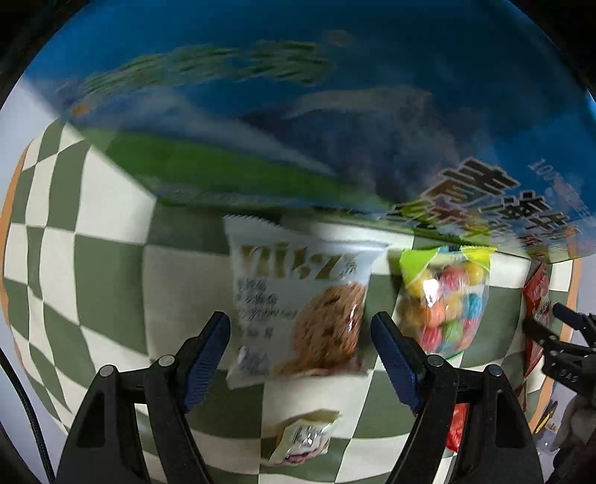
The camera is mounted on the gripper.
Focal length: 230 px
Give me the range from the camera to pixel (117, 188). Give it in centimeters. ~12.2 cm
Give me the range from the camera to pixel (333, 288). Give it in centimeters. ~11.4 cm
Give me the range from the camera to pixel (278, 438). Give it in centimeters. ~12.3 cm
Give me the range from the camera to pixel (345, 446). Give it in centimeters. ~12.5 cm
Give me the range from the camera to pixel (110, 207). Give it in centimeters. ~12.1 cm
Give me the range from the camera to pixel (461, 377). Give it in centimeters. ~6.1 cm
